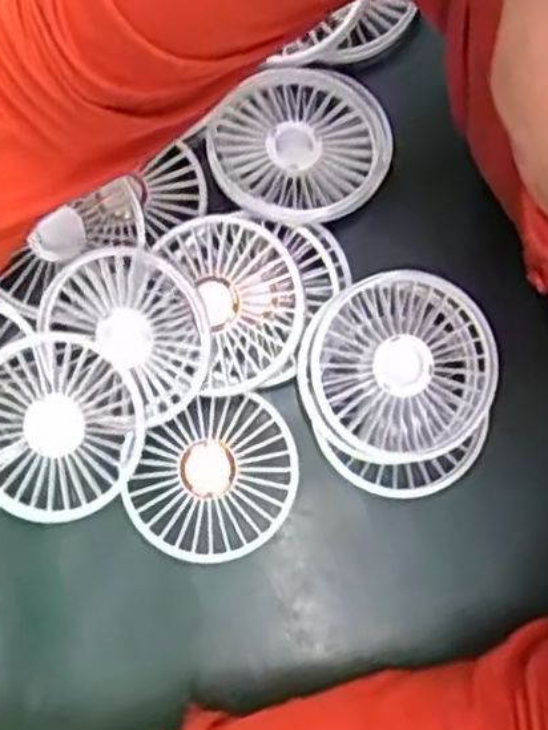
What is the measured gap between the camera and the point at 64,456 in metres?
0.420

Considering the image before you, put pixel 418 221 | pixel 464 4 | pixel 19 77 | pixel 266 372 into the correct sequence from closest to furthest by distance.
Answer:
pixel 464 4 < pixel 19 77 < pixel 266 372 < pixel 418 221

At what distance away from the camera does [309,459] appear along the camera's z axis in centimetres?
44.6

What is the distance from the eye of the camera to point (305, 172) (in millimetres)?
441

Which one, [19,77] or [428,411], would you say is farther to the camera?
[428,411]

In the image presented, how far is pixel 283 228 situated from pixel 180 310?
0.068 metres

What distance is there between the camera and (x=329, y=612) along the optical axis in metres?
0.436

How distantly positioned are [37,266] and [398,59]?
0.228 m

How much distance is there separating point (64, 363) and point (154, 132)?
130 millimetres

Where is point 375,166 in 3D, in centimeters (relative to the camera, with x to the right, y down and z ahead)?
(5.3, -10.3, 44.3)

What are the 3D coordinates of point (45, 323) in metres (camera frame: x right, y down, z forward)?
(-0.112, -0.021, 0.423)

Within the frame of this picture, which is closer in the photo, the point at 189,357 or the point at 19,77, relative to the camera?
the point at 19,77

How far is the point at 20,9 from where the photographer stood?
314mm

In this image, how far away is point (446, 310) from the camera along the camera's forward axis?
1.392 ft

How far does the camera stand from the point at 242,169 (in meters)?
0.439

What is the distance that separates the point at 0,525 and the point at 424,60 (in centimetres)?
33.8

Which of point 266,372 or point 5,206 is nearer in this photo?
point 5,206

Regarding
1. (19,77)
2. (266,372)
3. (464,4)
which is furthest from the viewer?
(266,372)

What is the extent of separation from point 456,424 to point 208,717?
0.582ft

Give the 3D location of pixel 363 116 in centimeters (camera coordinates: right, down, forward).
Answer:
(4.7, -13.2, 45.2)

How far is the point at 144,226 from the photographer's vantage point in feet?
1.436

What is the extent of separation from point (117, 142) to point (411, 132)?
0.692 feet

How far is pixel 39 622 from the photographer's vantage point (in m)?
0.432
